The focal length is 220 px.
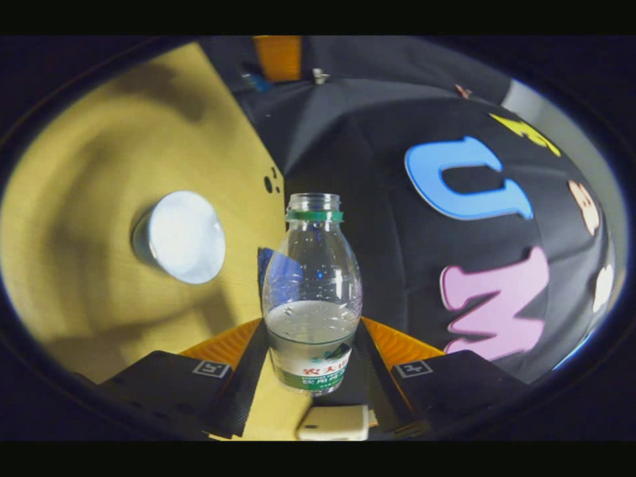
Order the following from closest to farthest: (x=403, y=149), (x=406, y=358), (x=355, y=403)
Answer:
(x=406, y=358) < (x=355, y=403) < (x=403, y=149)

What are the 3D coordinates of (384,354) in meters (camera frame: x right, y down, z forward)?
(0.035, 0.065, 0.092)

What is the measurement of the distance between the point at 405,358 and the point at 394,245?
0.510 m

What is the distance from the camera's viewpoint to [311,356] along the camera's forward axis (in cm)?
11.0

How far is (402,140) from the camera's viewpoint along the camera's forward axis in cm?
65.2

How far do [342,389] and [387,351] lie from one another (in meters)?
0.493

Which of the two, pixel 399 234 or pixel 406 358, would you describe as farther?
pixel 399 234

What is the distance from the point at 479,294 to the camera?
430mm

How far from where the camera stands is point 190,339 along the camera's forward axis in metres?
0.154

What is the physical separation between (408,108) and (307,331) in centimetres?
88.3

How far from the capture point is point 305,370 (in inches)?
4.41

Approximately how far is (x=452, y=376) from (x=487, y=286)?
54.2 cm

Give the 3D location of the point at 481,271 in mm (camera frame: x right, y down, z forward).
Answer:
(430, 82, 448)

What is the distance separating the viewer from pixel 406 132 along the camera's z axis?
646mm

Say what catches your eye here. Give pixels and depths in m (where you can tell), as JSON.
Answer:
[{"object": "teacup", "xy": [178, 237]}, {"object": "pale block", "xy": [332, 423], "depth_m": 0.327}, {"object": "bottle", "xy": [311, 285], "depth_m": 0.111}]

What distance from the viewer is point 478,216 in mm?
491

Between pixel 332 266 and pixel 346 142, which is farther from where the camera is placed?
pixel 346 142

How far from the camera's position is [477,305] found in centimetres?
42.4
